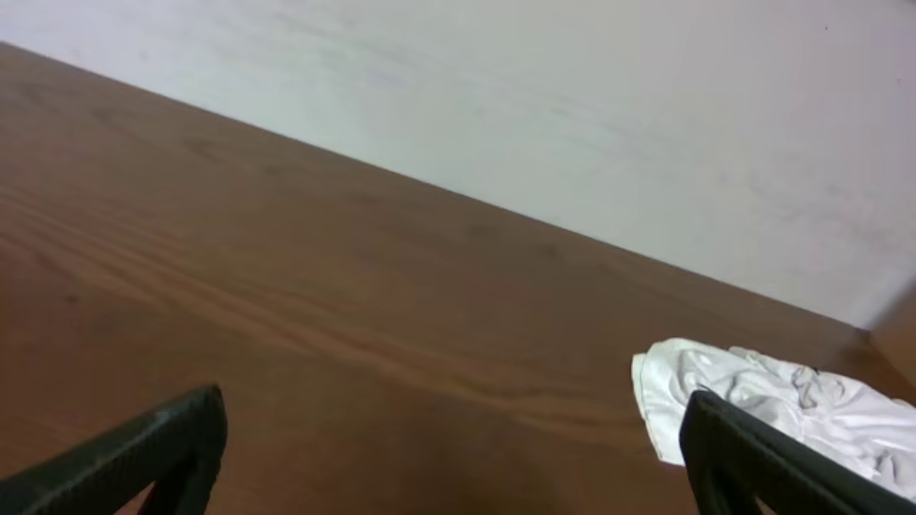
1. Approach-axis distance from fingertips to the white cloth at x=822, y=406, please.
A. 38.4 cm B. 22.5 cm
B
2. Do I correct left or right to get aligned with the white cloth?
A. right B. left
A
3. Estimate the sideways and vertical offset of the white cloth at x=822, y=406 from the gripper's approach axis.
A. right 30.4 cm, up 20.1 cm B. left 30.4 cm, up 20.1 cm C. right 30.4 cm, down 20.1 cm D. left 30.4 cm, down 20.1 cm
C
